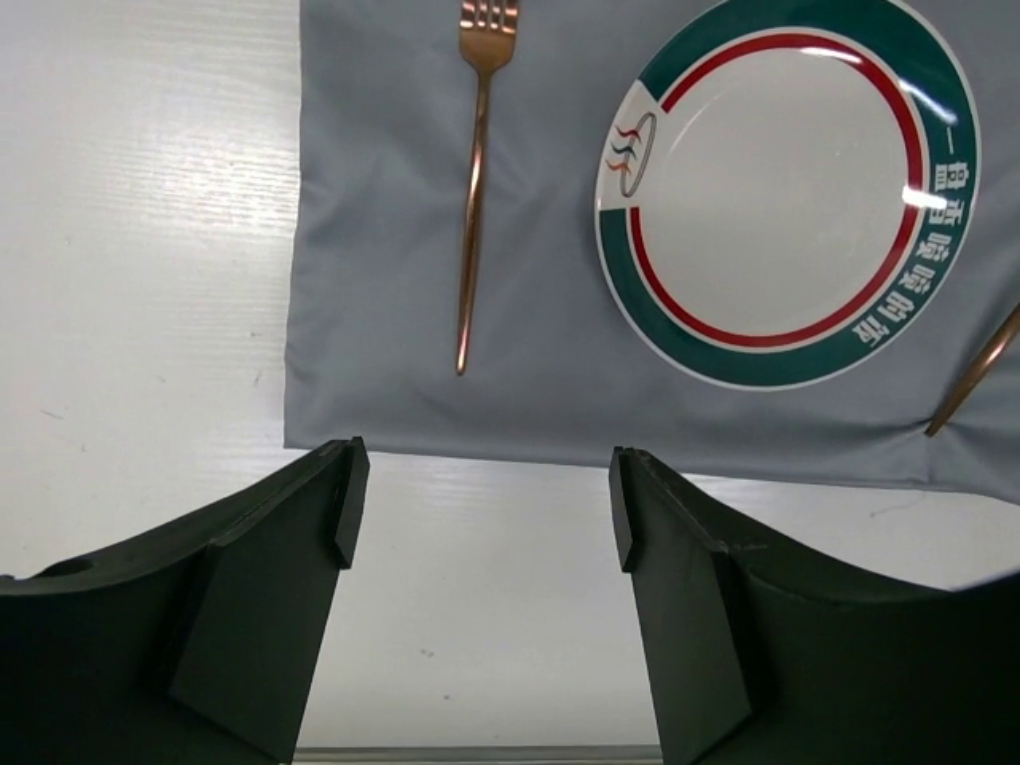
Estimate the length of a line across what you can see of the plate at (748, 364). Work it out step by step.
Physical span: about 19.9 cm
Opposite edges: (596, 195), (976, 195)
Span in the image = 976 - 596 = 380 px
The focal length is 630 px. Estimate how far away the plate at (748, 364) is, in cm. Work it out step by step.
Depth = focal length * physical span / span in the image = 630 * 19.9 / 380 = 33.0 cm
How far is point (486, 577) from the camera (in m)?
0.402
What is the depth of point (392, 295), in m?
0.333
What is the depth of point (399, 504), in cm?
38.1
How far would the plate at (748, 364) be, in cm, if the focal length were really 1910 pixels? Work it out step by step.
Depth = focal length * physical span / span in the image = 1910 * 19.9 / 380 = 100.0 cm
